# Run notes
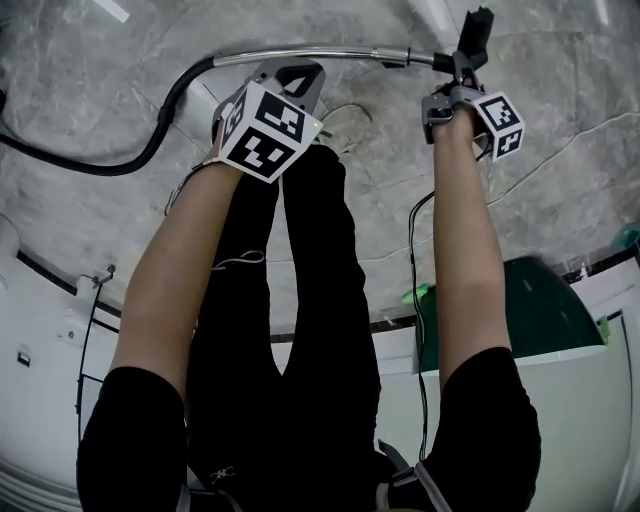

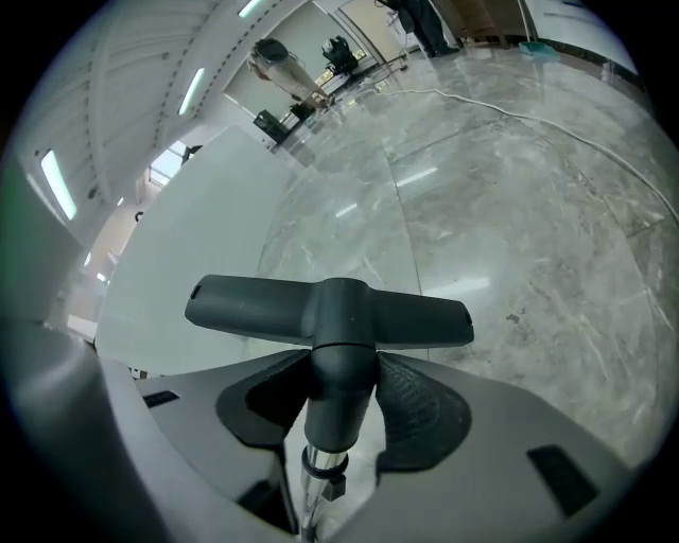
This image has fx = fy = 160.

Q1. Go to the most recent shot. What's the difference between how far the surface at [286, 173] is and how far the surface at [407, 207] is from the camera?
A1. Roughly 73.8 centimeters farther from the camera.

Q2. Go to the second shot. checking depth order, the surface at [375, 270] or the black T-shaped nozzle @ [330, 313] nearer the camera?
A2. Going with the black T-shaped nozzle @ [330, 313].

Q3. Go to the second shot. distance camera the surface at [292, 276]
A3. That's 50.3 centimeters.

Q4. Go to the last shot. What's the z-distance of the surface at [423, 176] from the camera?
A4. 32.2 centimeters or so.

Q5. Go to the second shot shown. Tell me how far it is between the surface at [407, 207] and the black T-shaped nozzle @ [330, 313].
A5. Looks like 31.4 centimeters.

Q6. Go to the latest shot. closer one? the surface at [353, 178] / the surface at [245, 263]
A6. The surface at [353, 178] is closer.

